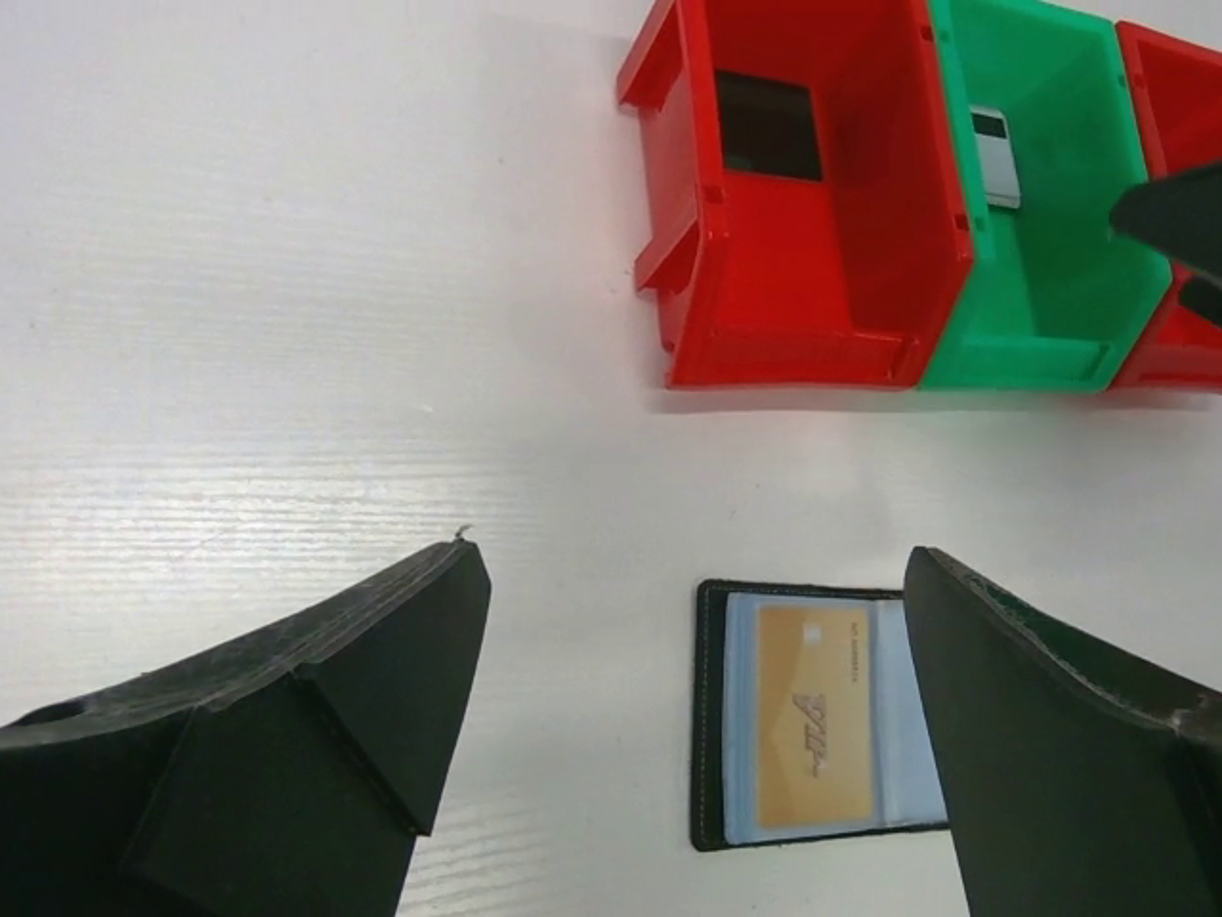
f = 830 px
If this photo were rotated a quarter turn anticlockwise, which part would the gold credit card near (816, 763) end up in, bottom or top?
top

If a hook dragged the gold credit card near (816, 763) horizontally until it reached the nearer side edge of the picture, would it move left or right?
right

